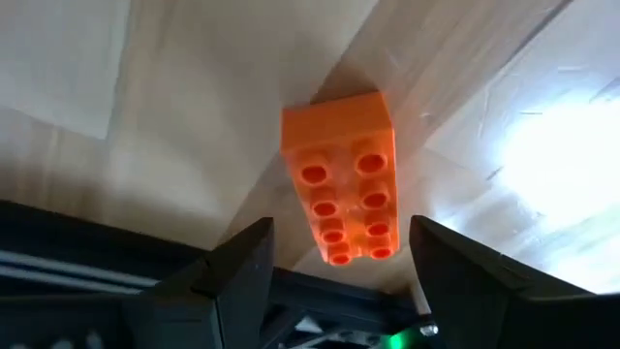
grip width for the orange-red block: 1.2 inches
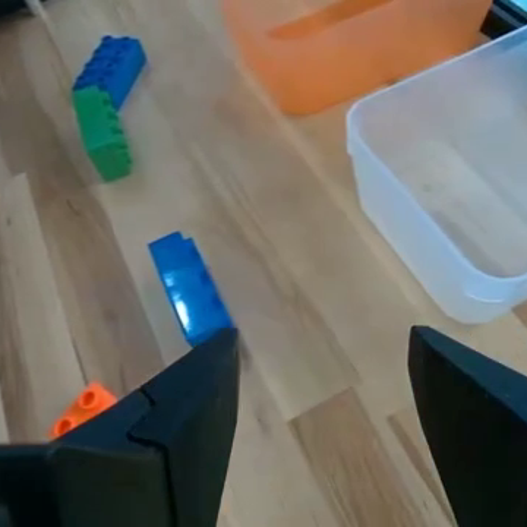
grip width for the green studded plastic brick near [98, 123]: 1.0 inches
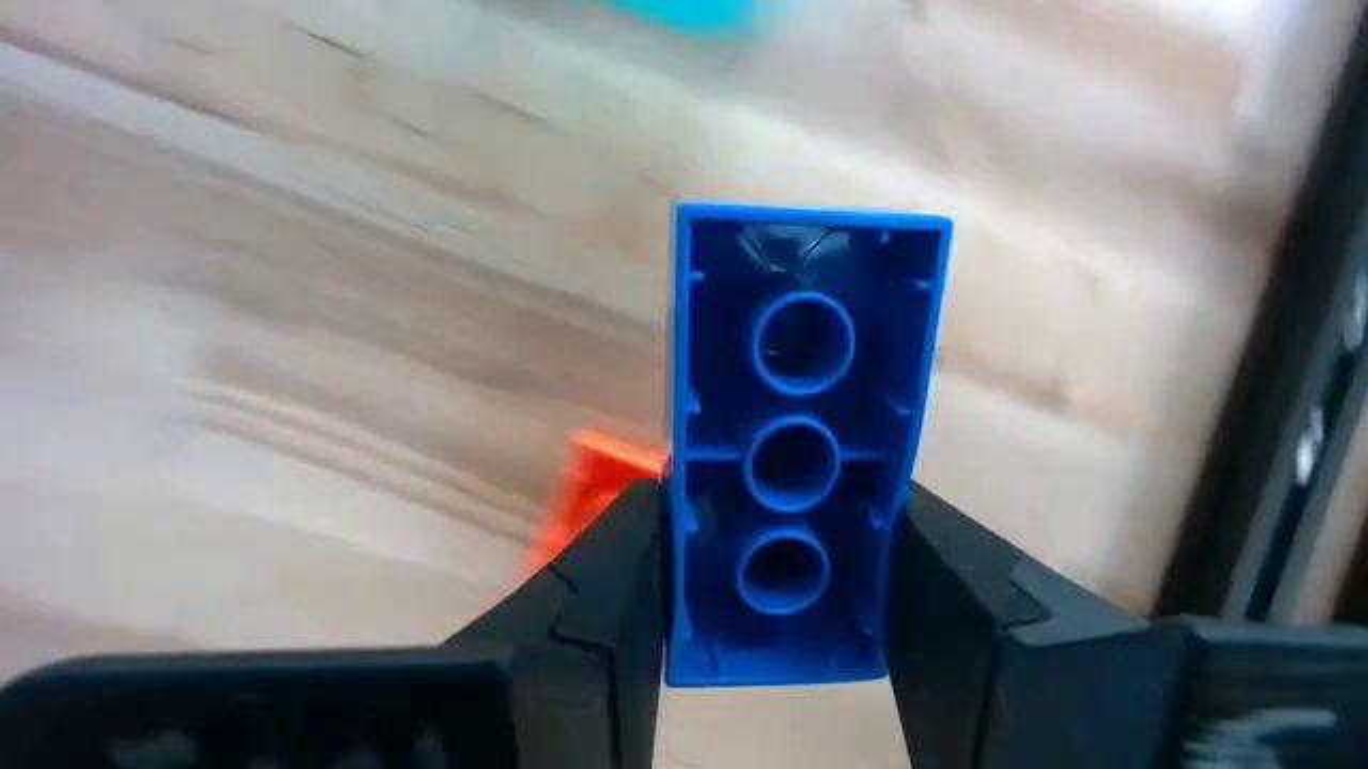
grip width for the blue block near [809, 287]: 1.2 inches
